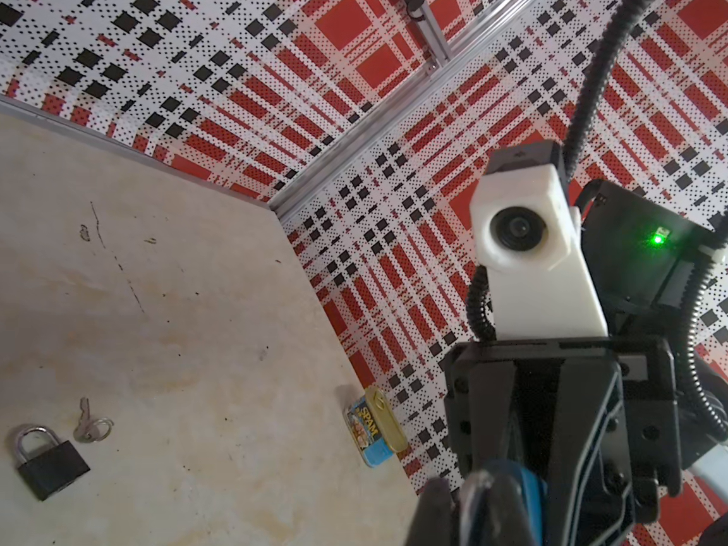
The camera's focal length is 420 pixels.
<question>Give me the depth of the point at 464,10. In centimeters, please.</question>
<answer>approx. 75.2 cm</answer>
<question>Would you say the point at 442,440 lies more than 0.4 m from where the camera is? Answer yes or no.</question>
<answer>yes</answer>
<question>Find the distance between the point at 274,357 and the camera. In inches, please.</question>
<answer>approx. 25.9 in</answer>
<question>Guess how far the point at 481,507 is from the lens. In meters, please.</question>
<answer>approx. 0.082 m</answer>
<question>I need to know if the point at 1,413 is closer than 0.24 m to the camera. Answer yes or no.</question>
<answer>no</answer>
